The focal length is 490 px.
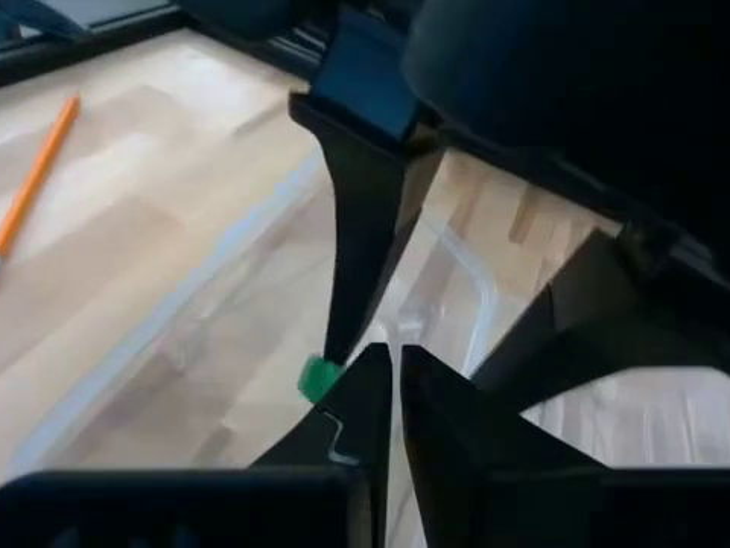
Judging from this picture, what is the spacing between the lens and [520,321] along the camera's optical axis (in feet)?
0.448

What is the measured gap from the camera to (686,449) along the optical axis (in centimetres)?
26.3

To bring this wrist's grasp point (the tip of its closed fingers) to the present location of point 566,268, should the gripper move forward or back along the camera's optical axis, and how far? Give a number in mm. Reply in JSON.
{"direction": "forward", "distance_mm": 25}

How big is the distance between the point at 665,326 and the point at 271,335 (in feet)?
0.617

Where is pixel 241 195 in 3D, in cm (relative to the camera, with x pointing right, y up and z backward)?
(-8.1, 5.1, -32.0)

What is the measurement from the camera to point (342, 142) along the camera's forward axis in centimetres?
10.2

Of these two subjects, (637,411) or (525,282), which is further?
(525,282)

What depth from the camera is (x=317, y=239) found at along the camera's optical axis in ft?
1.012

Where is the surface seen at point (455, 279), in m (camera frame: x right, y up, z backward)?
(0.057, -0.003, -0.314)

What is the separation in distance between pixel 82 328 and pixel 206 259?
0.239 ft

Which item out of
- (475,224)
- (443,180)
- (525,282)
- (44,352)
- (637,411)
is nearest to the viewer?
(44,352)

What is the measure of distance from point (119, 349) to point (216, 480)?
21.4 cm

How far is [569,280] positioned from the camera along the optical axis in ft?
0.414

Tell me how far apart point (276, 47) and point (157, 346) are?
1.109 ft

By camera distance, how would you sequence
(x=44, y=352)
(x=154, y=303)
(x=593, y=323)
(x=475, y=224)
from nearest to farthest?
(x=593, y=323)
(x=44, y=352)
(x=154, y=303)
(x=475, y=224)

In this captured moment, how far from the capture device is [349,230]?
119mm

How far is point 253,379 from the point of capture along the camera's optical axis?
22.8cm

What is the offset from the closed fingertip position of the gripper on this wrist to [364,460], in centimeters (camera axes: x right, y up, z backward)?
(-0.7, -0.2, 5.0)

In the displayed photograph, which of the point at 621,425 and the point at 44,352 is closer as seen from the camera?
the point at 44,352

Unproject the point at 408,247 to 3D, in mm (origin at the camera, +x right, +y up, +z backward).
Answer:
(28, 17, -326)

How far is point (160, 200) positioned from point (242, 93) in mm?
161

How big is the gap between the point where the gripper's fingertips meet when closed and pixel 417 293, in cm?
18.9

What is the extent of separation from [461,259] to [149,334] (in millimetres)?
197

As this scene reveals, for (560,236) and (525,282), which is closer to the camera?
(525,282)

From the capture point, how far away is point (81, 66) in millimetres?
381

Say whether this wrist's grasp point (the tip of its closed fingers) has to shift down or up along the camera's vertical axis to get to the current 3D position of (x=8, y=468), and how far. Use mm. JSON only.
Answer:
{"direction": "down", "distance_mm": 51}

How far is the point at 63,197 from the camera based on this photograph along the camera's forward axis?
10.95 inches
